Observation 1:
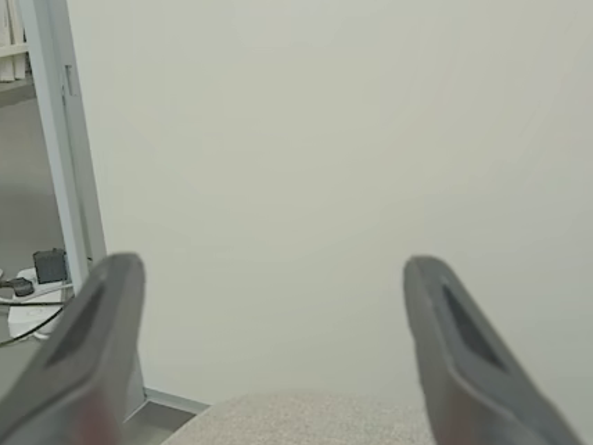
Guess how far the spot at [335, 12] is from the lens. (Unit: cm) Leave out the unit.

61.7

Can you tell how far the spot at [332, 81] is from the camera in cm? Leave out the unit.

64.3

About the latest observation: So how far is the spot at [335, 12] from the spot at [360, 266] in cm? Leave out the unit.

25.4

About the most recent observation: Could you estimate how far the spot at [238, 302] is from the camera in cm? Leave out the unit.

79.9

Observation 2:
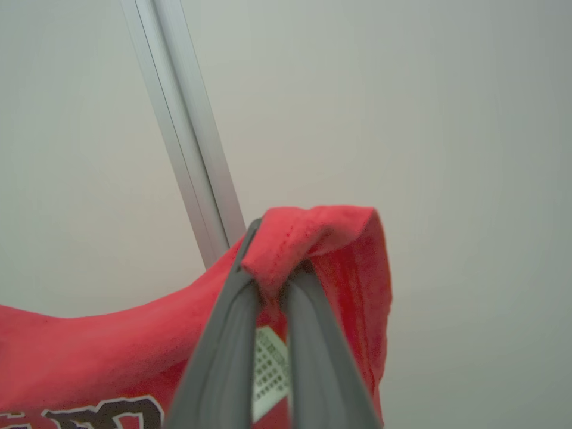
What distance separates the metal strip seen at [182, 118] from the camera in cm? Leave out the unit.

40.1

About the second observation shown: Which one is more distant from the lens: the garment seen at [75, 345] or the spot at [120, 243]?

spot at [120, 243]

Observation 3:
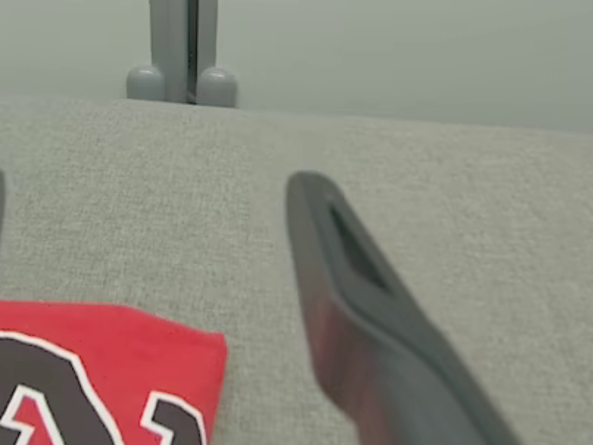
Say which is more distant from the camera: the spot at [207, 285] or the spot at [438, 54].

spot at [438, 54]

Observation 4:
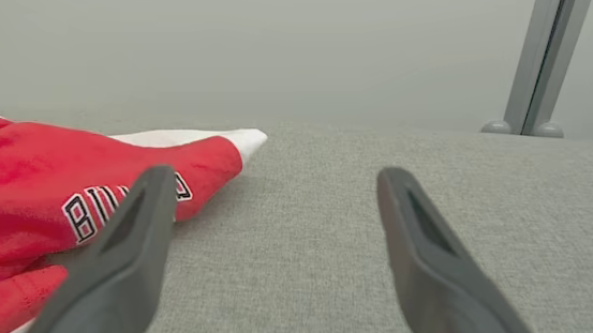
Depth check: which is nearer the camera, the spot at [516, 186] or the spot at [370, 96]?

spot at [516, 186]

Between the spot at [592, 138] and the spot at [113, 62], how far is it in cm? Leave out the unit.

67.2

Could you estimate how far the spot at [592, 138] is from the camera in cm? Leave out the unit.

72.3

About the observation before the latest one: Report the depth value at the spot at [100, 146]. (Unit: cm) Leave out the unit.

35.7

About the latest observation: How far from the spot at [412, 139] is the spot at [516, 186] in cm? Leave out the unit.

8.4

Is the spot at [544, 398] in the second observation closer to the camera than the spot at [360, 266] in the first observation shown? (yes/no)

yes

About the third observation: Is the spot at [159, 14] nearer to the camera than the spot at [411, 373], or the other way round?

spot at [411, 373]

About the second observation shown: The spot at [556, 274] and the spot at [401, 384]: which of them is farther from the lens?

spot at [401, 384]

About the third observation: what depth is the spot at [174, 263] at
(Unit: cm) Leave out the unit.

28.8

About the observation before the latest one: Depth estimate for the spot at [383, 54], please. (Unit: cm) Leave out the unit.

67.6

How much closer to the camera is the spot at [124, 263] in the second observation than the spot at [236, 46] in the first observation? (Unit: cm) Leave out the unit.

25.7

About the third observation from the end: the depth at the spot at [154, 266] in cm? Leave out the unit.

41.0

